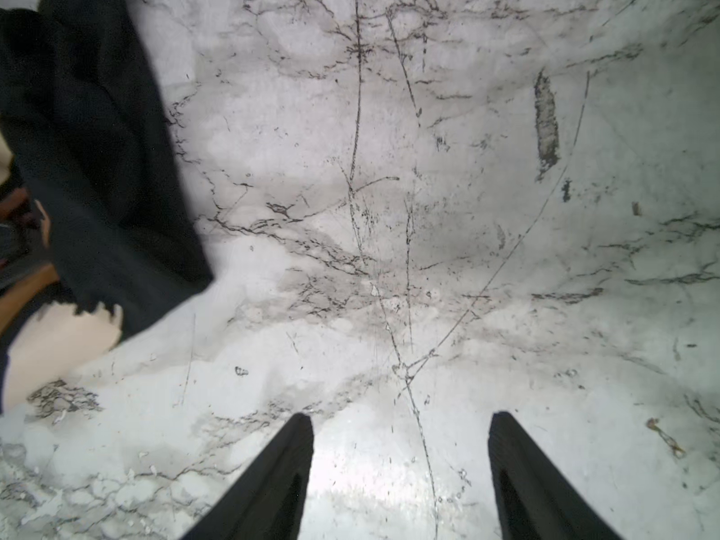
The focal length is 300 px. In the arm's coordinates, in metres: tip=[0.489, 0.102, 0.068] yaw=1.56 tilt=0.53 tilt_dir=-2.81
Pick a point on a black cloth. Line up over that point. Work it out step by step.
Black cloth: at (70, 91)
Where the gripper would land: (428, 374)
Offset right in the picture ≈ -0.213 m
Offset up in the picture ≈ 0.147 m
Picture right, in the arm's axes = (cos(yaw), sin(yaw)) = (cos(1.56), sin(1.56)) = (0.011, 1.000)
Picture up, in the arm's axes = (-sin(yaw), cos(yaw)) = (-1.000, 0.011)
Move = offset right · picture right + offset up · picture up = -0.213 · (0.011, 1.000) + 0.147 · (-1.000, 0.011) = (-0.149, -0.211) m
Goal = tip + move = (0.489, 0.102) + (-0.149, -0.211) = (0.340, -0.109) m
Length of the move = √((-0.149)² + (-0.211)²) = 0.258 m
Lined up before the move (within 0.02 m)? 0.258 ≥ 0.02, so no
